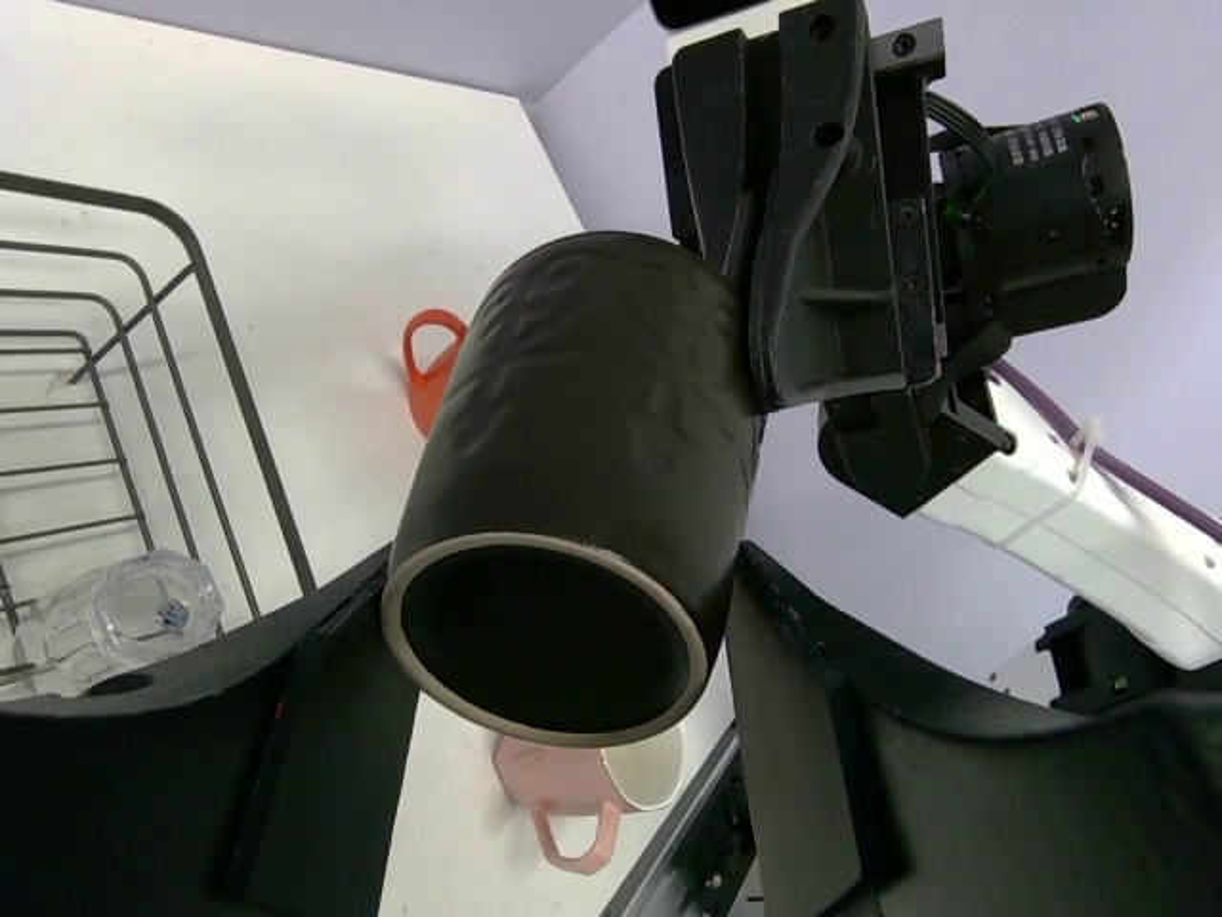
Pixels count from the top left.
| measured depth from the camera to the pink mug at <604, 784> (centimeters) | 43.1 |
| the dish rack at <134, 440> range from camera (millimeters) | 404 |
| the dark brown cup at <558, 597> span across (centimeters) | 5.3 |
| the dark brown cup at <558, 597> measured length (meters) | 0.091 |
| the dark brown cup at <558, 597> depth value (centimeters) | 13.1 |
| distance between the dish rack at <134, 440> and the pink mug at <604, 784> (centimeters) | 32.5 |
